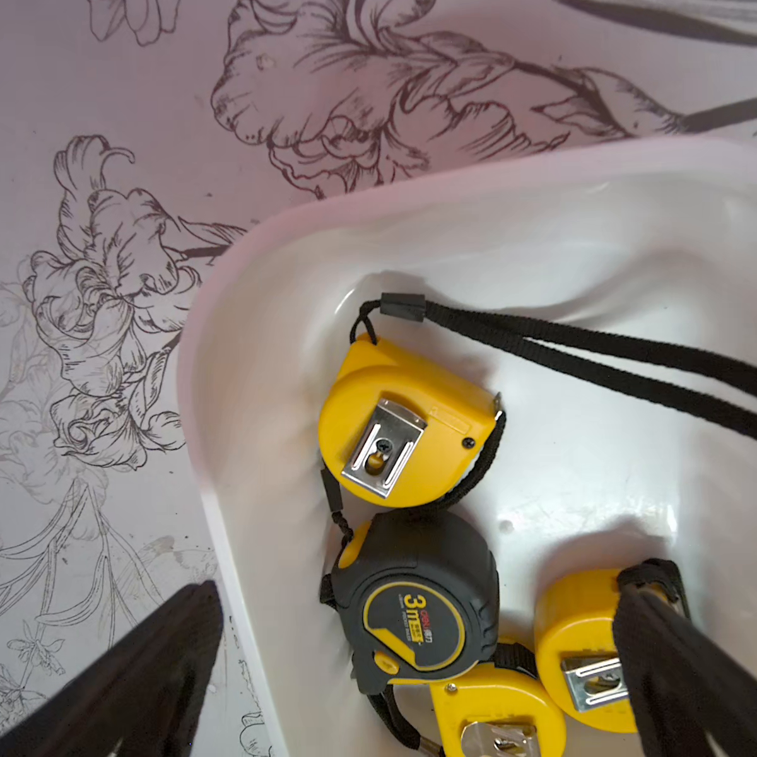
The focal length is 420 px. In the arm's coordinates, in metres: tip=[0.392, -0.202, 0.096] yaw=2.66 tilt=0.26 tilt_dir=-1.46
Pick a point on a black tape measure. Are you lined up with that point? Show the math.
Black tape measure: at (417, 609)
Spot straight below the gripper: (449, 482)
Offset right in the image ~ -0.010 m
Offset up in the image ~ -0.045 m
Image right, in the arm's axes = (cos(yaw), sin(yaw)) = (cos(2.66), sin(2.66)) = (-0.886, 0.463)
Image up, in the arm's axes = (-sin(yaw), cos(yaw)) = (-0.463, -0.886)
Move = offset right * image right + offset up * image up = -0.010 * (-0.886, 0.463) + (-0.045) * (-0.463, -0.886) = (0.030, 0.035) m
Target = tip + move = (0.392, -0.202) + (0.030, 0.035) = (0.422, -0.167) m
Length of the move = sqrt(0.030**2 + 0.035**2) = 0.046 m
Lined up (within 0.02 m)? 0.046 >= 0.02, so no
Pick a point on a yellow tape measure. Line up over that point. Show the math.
Yellow tape measure: at (405, 427)
Spot straight below the gripper: (449, 482)
Offset right in the image ~ -0.015 m
Offset up in the image ~ 0.020 m
Image right, in the arm's axes = (cos(yaw), sin(yaw)) = (cos(2.66), sin(2.66)) = (-0.886, 0.463)
Image up, in the arm's axes = (-sin(yaw), cos(yaw)) = (-0.463, -0.886)
Move = offset right * image right + offset up * image up = -0.015 * (-0.886, 0.463) + 0.020 * (-0.463, -0.886) = (0.004, -0.025) m
Target = tip + move = (0.392, -0.202) + (0.004, -0.025) = (0.396, -0.227) m
Length of the move = sqrt(0.004**2 + (-0.025)**2) = 0.025 m
Lined up to begin with (within 0.02 m)? 0.025 >= 0.02, so no
